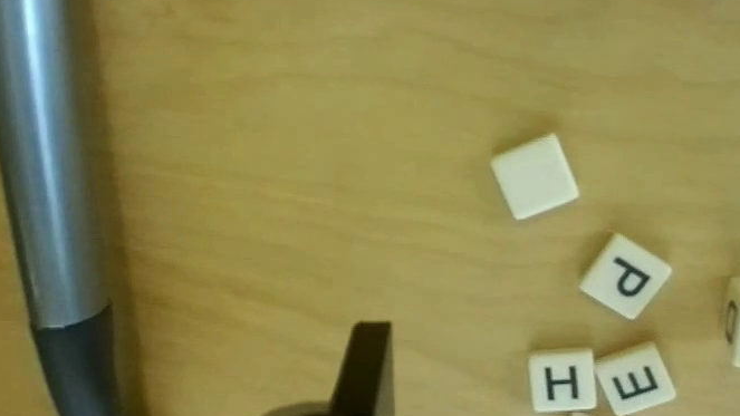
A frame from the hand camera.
1. How wide is the blank tile near (529,167) from the gripper's point of view, in centimeters?
1.9 centimetres
2. Looking at this photo, what's the depth of the blank tile near (529,167)?
a: 21.6 centimetres b: 32.7 centimetres c: 49.7 centimetres
a: 21.6 centimetres
